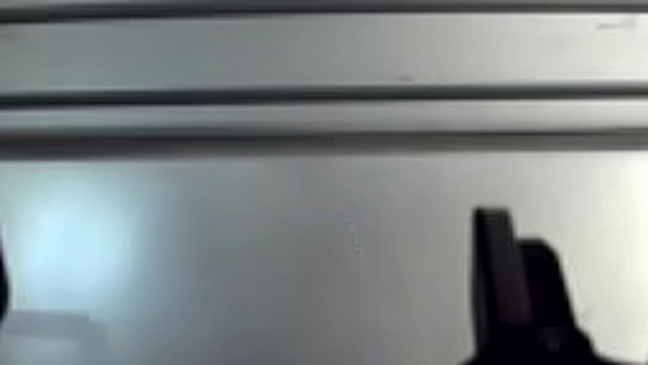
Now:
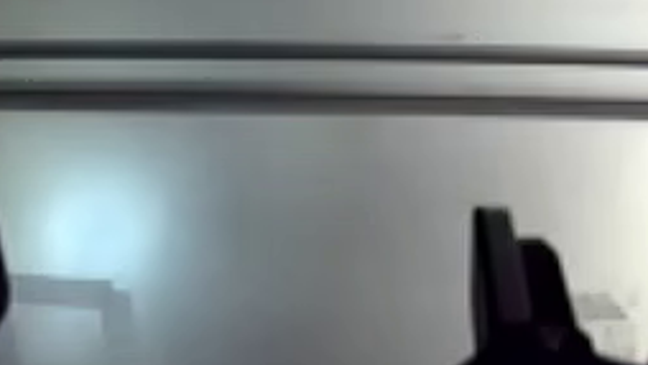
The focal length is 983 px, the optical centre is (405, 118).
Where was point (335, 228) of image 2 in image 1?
[301, 260]
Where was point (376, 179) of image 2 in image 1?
[338, 214]
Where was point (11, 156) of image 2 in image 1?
out of view
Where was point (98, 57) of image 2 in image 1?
[65, 107]
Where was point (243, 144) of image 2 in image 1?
[209, 186]
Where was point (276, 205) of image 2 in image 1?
[244, 241]
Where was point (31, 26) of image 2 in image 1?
out of view
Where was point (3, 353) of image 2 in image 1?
out of view
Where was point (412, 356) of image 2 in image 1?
out of view
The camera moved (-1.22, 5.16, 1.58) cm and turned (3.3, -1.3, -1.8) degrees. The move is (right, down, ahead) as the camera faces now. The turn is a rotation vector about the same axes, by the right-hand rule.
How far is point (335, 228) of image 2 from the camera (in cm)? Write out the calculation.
In image 1: (301, 260)
Lens distortion: small
With the camera's turn undone = (301, 260) rotated by (-3.3, 1.3, 1.8) degrees = (317, 315)
Shift in y = 315 − 228 = 87 px
Pixels from centre = 315 − 118 = 197 px
Depth = (focal length × move down − pixels from centre × move ahead) ÷ shift = (983 × 5.16 − 197 × 1.58) ÷ 87 = (5072.28 − 311.26) ÷ 87 = 4761.02 ÷ 87 = 54.7 cm
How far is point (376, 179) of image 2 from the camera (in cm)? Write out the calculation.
In image 1: (338, 214)
Lens distortion: small
With the camera's turn undone = (338, 214) rotated by (-3.3, 1.3, 1.8) degrees = (356, 270)
Shift in y = 270 − 179 = 91 px
Pixels from centre = 270 − 118 = 152 px
Depth = (focal length × move down − pixels from centre × move ahead) ÷ shift = (983 × 5.16 − 152 × 1.58) ÷ 91 = (5072.28 − 240.16) ÷ 91 = 4832.12 ÷ 91 = 53.1 cm
